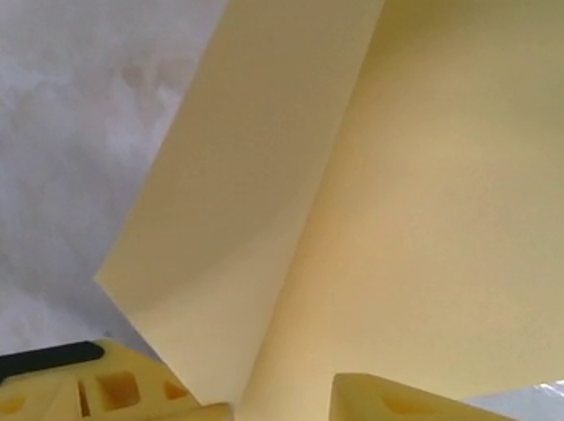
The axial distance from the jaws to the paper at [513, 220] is 4.7 cm.
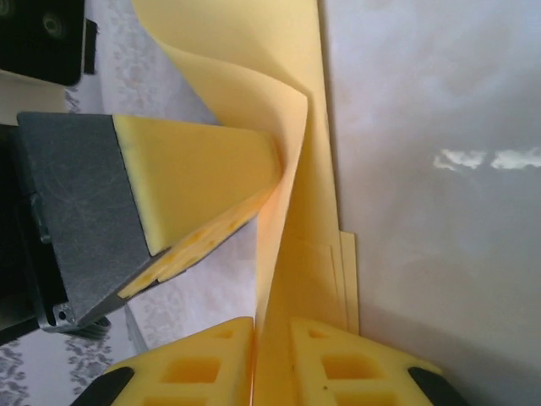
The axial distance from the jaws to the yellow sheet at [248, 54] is 5.3 cm.
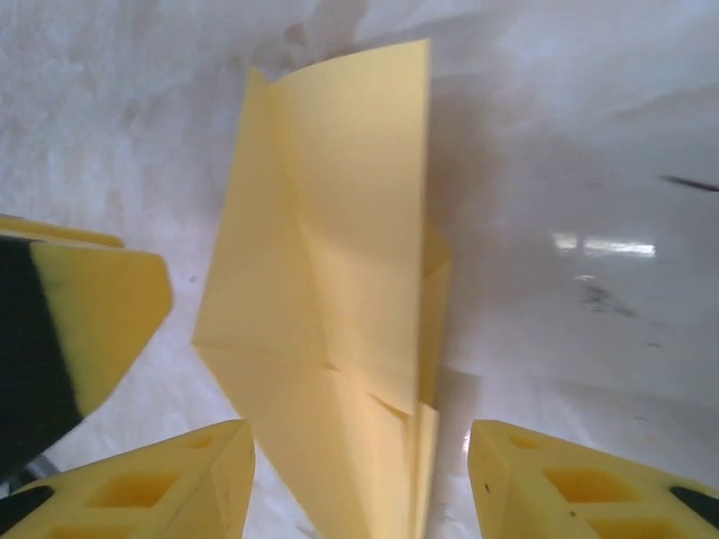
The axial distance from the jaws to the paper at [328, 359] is 5.9 cm.
